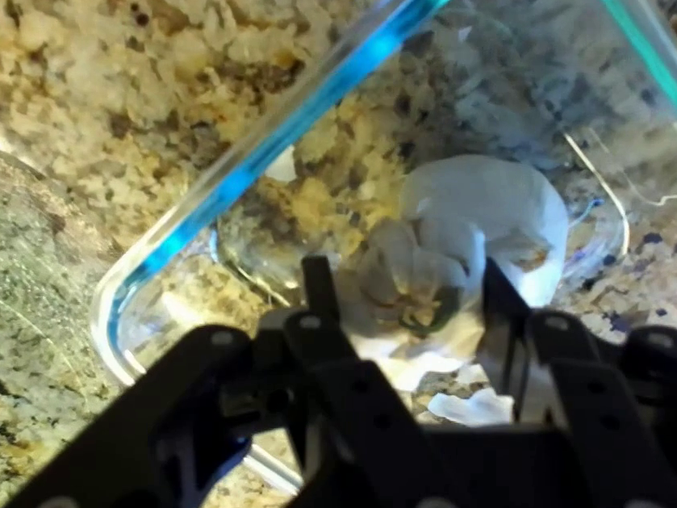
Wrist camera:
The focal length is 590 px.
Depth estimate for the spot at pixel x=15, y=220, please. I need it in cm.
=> 20.8 centimeters from the camera.
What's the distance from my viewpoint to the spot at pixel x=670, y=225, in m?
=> The spot at pixel x=670, y=225 sits about 0.232 meters away.
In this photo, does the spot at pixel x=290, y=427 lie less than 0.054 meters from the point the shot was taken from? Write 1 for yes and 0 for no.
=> 0
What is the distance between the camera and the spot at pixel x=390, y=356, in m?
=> Close to 0.148 meters.
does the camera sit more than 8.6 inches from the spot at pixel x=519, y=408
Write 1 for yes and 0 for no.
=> 0
